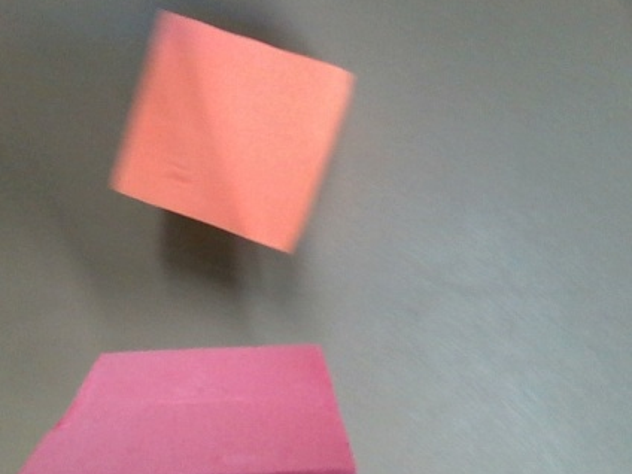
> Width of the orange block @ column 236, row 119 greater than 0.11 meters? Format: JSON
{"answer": false}
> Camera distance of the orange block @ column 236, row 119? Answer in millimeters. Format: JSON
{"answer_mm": 178}
